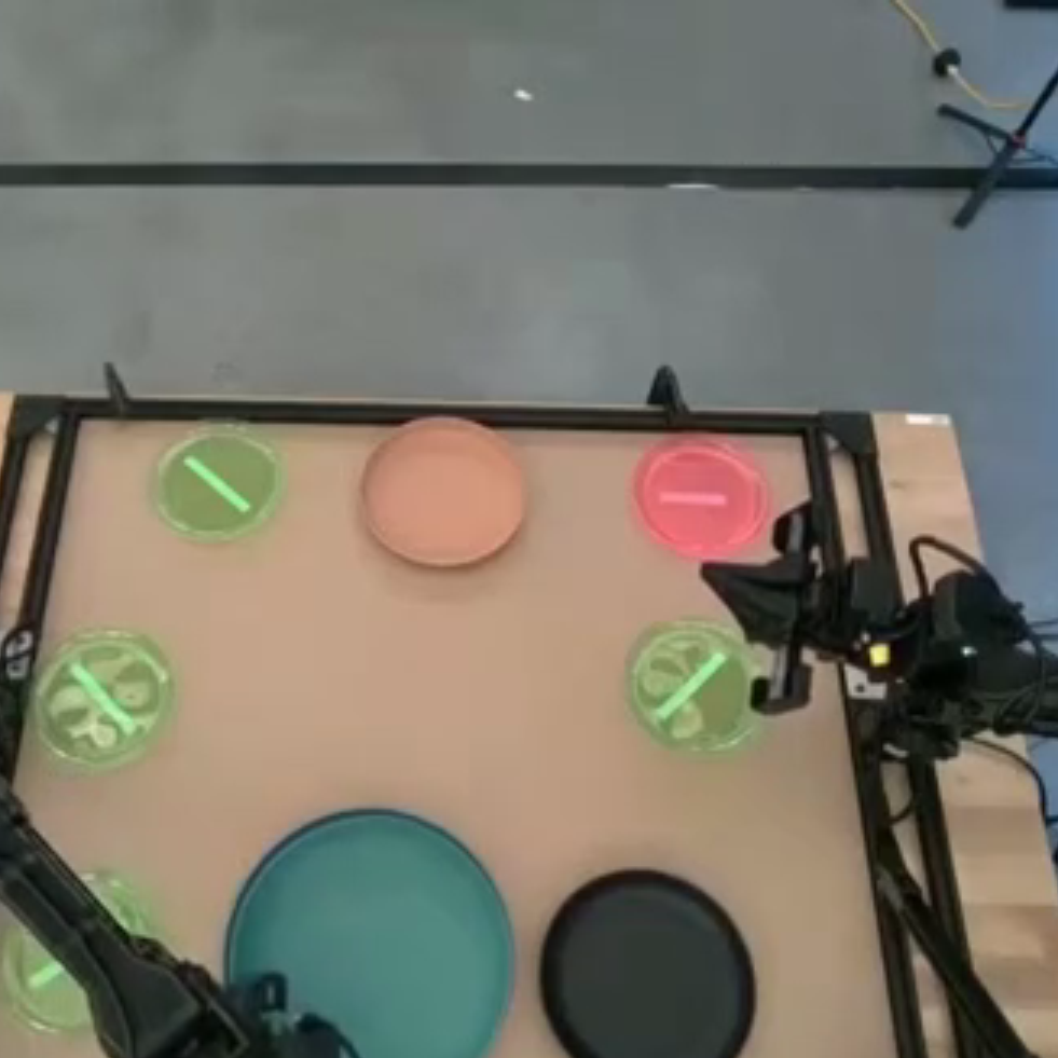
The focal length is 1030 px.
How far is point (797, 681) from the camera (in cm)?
79.4
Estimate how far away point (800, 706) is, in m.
0.80
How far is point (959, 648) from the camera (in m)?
0.79
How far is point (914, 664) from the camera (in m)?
0.85
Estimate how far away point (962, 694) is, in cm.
83.5
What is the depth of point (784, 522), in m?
0.91
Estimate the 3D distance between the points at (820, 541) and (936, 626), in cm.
11.3
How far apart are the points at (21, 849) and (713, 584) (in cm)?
55.2
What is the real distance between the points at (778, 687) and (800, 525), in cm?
14.8
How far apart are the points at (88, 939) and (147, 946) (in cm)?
5.2
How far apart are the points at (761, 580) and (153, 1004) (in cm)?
55.8
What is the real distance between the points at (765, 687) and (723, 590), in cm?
8.9
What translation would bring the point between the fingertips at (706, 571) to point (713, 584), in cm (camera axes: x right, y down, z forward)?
0.6, 1.0, 0.3
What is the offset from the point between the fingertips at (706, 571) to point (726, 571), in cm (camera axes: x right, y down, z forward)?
1.5, 0.0, -0.3
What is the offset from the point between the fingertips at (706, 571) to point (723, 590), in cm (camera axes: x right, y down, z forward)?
1.4, 1.6, 0.3
